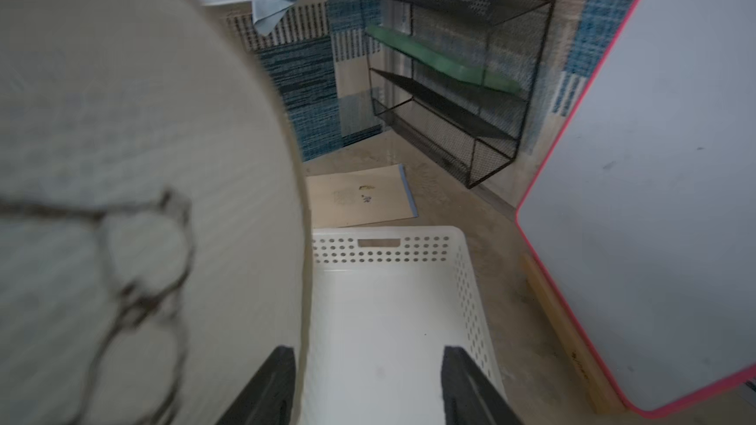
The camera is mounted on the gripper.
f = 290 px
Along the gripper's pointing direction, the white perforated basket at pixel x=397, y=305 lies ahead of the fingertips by 11 inches.
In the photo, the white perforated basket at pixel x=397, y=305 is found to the right of the gripper.
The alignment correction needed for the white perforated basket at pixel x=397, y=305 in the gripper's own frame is 2 inches to the right and 10 inches down.
